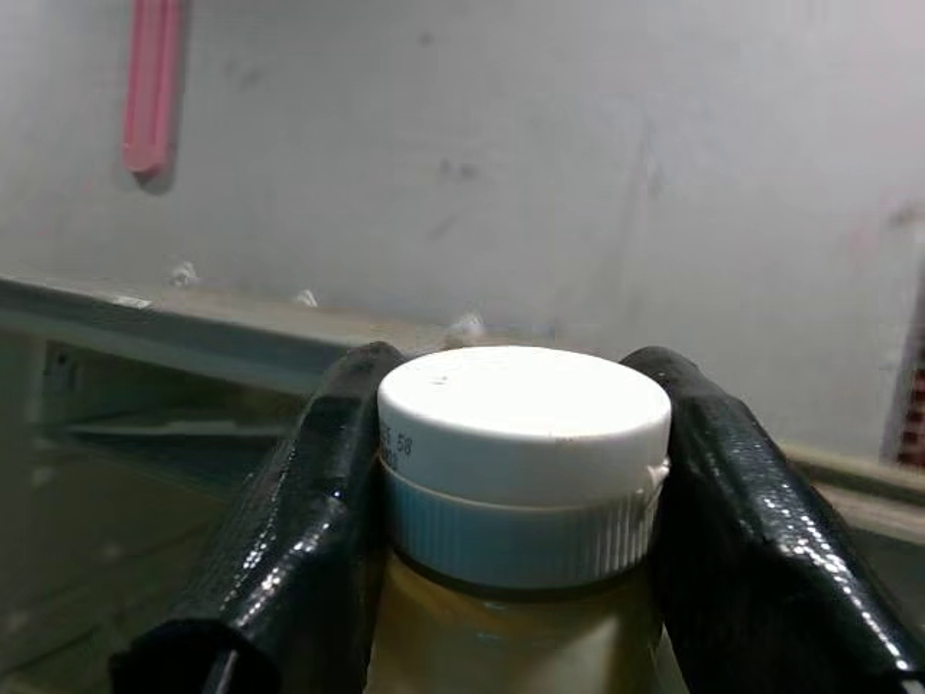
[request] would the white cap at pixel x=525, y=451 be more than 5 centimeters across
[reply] Nope
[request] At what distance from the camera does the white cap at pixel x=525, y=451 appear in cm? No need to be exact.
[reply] 6
